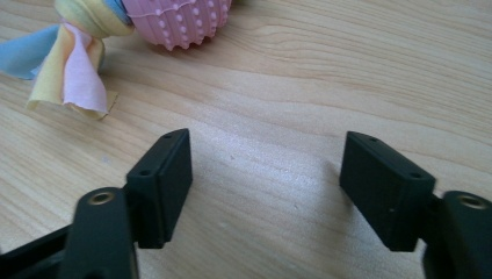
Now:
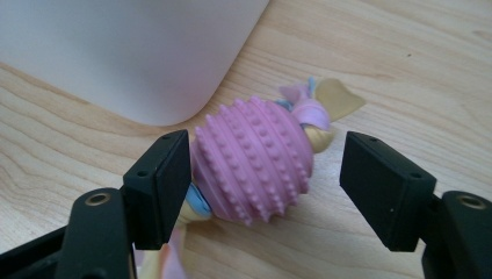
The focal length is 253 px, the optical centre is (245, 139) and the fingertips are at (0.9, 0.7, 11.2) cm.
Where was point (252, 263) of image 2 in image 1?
[173, 98]
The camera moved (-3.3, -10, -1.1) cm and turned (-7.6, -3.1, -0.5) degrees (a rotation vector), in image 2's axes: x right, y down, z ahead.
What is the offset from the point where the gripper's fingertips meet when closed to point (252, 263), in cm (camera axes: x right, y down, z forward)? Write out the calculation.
Match in image 1: (173, 98)
Lens distortion: small
Corrected for the turn = (173, 98) rotated by (7.6, 3.1, 0.5) degrees = (186, 63)
Parallax in y = 63 − 263 = -200 px
Pixels from centre = 63 − 139 = -76 px
Depth = (focal length × move down − pixels from centre × move ahead) ÷ parallax = (253 × (-10) − (-76) × (-1.1)) ÷ (-200) = (-2530 − 83.6) ÷ (-200) = -2613.6 ÷ (-200) = 13.1 cm
Right of the camera = (x − centre x) × depth ÷ focal length = (252 − 245) × 13.1 ÷ 253 = 0.4 cm
Down from the camera = (y − centre y) × depth ÷ focal length = (263 − 139) × 13.1 ÷ 253 = 6.4 cm
Offset = (right, down, depth) − fingertips = (0.4, 6.4, 13.1) − (0.9, 0.7, 11.2) = (-0.5, 5.7, 1.9) cm
Between the fingers? no
